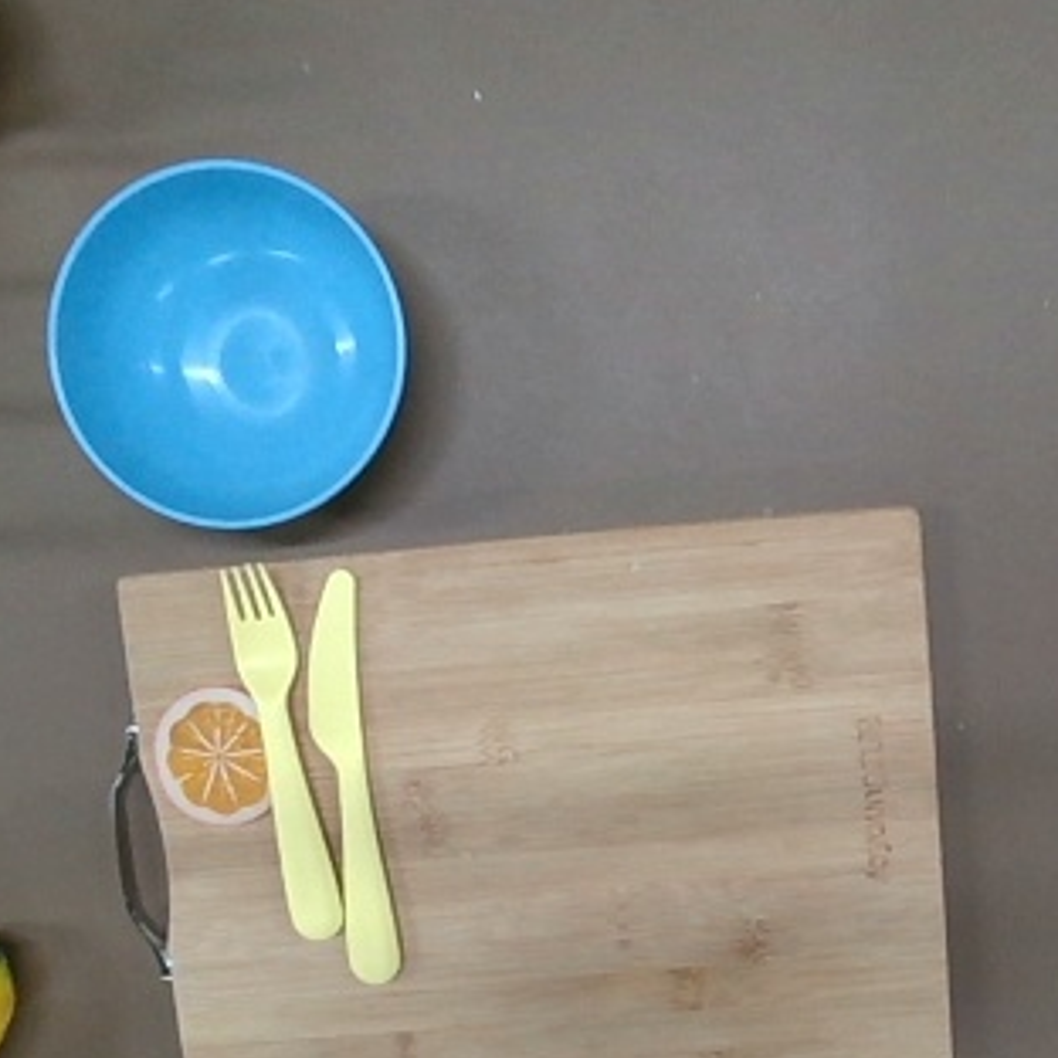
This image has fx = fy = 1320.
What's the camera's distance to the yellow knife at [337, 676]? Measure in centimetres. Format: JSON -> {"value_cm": 53.9}
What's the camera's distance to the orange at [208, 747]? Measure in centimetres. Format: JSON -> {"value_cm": 54.4}
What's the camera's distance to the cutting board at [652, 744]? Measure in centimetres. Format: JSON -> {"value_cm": 54.1}
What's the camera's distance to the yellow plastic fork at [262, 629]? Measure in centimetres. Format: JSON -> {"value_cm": 53.6}
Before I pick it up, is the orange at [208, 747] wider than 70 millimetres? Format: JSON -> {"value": false}
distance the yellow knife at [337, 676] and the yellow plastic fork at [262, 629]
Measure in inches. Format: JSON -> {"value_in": 1.4}
